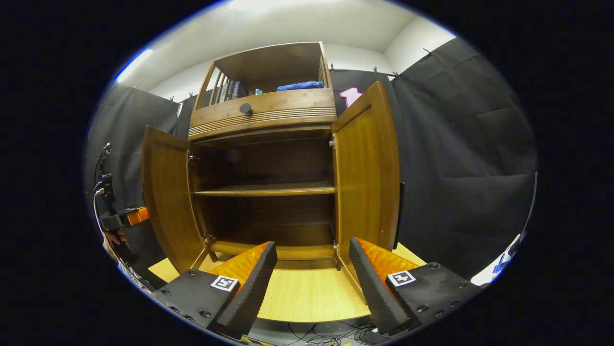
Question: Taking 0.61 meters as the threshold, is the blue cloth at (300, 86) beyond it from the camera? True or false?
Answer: false

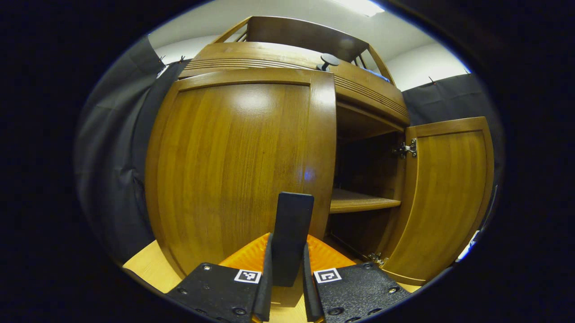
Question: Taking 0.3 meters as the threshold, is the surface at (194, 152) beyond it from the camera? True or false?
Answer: false

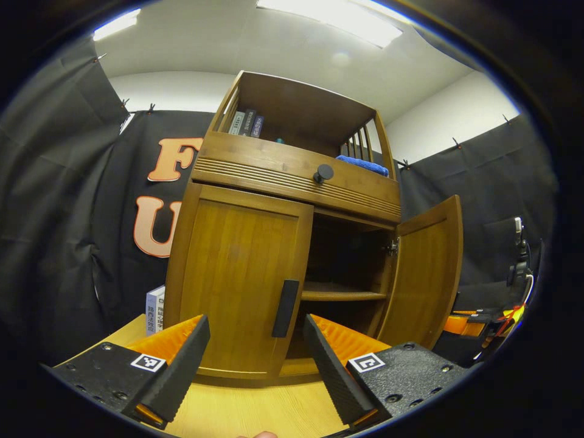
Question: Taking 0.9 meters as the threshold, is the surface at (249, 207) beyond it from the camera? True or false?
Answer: false

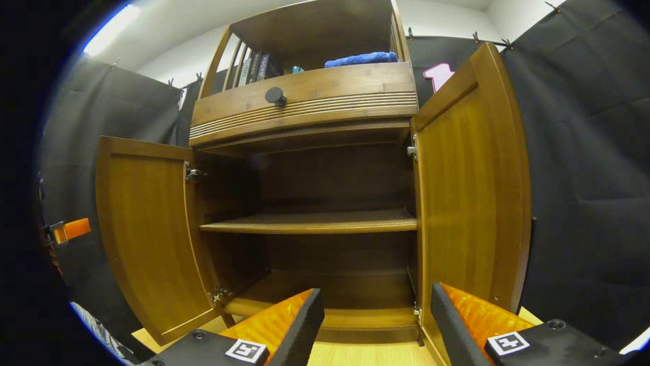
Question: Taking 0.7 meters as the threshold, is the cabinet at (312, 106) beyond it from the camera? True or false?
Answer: false

